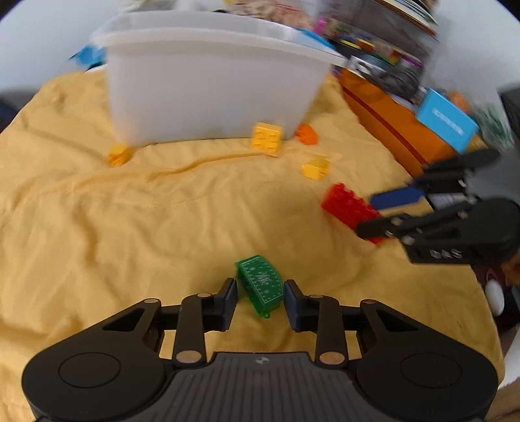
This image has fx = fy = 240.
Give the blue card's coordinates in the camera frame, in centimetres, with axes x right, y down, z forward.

29.2, -17.3, 26.1

